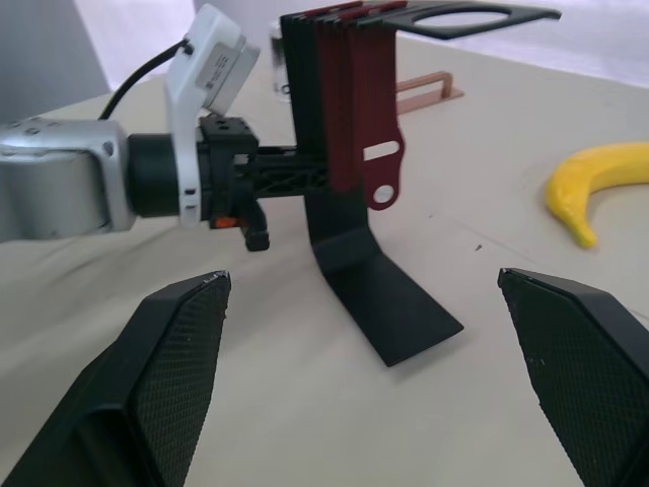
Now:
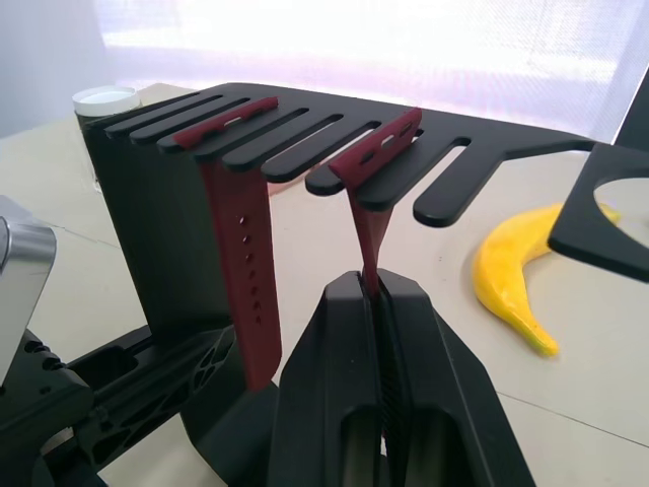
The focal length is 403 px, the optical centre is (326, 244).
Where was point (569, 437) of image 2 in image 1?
hidden
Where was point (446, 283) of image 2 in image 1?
[522, 190]
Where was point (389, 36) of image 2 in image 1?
out of view
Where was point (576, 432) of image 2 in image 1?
hidden
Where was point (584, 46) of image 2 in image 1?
out of view
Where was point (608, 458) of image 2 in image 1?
hidden
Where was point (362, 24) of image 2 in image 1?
out of view
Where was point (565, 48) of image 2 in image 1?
out of view
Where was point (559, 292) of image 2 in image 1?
[631, 211]
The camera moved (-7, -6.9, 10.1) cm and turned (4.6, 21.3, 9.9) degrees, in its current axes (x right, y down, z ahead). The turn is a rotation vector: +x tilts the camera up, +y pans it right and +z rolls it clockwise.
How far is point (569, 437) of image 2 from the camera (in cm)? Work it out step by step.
In image 1: hidden, so can't triangulate
Depth by eye ≈ 22.3 cm
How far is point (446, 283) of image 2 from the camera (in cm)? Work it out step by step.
In image 1: (522, 190)
Lens distortion: small
Corrected for the turn = (522, 190) rotated by (-4.6, -21.3, -9.9) degrees = (350, 209)
Parallax in x = 350 - 446 = -96 px
Pixels from centre = 350 - 326 = 24 px
Depth = (focal length · move right - pixels from centre · move ahead) / parallax = (403 · (-7) - 24 · 10.1) / (-96) = (-2821 - 242.4) / (-96) = -3063.4 / (-96) = 31.9 cm
